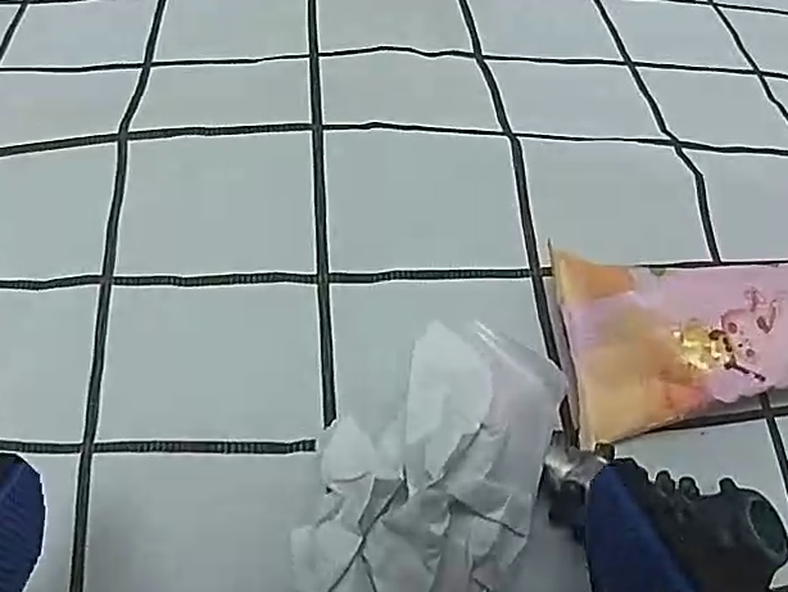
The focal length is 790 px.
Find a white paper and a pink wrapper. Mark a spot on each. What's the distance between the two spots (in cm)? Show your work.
White paper: at (419, 528), depth ≈ 11.6 cm
Pink wrapper: at (669, 348), depth ≈ 14.0 cm
Difference in the image plane ≈ 5.7 cm
Depth difference = 14.0 - 11.6 = 2.4 cm
Straight-line distance = √(difference in the image plane² + depth difference²) = √(5.7² + 2.4²) = 6.2 cm
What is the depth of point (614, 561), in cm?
10.1
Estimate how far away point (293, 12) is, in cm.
22.8
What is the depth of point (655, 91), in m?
0.208
